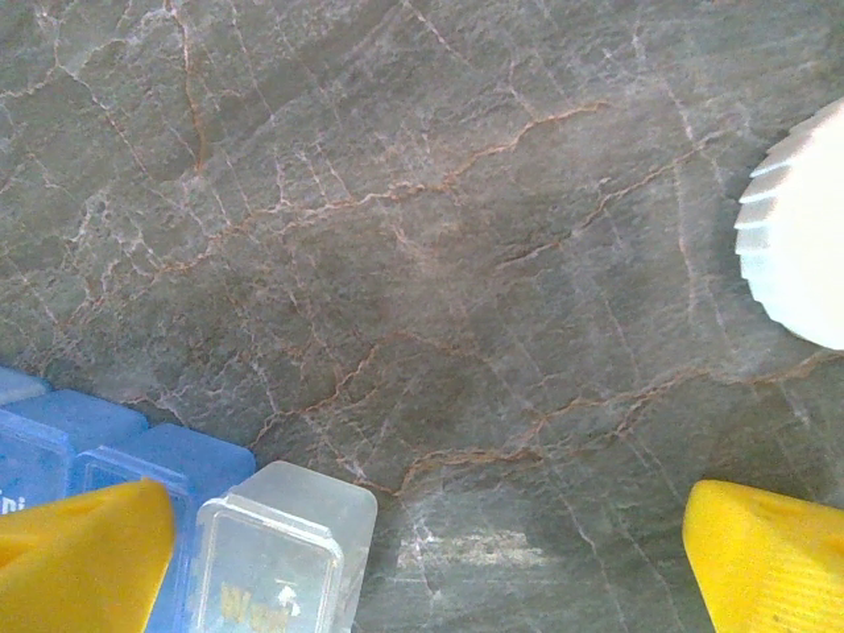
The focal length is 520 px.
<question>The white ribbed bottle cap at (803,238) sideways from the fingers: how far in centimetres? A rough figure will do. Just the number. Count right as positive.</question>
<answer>5</answer>
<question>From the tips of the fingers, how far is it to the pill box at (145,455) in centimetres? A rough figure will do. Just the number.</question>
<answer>6</answer>
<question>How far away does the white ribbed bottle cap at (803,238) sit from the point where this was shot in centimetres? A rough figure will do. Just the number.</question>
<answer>7</answer>
